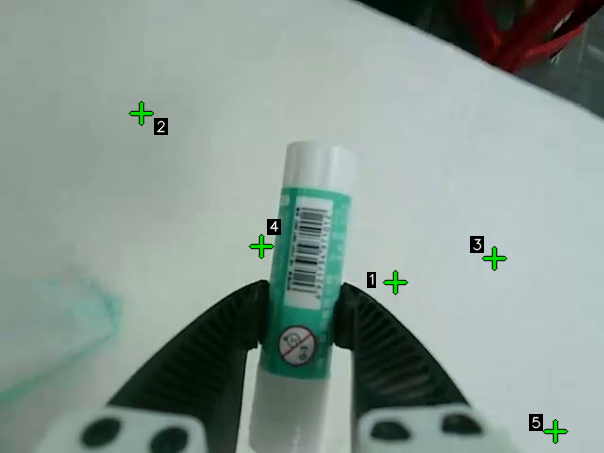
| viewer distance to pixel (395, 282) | 0.280 metres. |
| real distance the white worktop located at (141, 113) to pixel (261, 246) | 0.109 metres. |
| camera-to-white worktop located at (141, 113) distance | 0.263 metres. |
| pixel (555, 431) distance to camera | 0.294 metres. |
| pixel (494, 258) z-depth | 0.293 metres. |
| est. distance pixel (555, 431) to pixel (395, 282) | 0.154 metres. |
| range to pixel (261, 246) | 0.268 metres. |
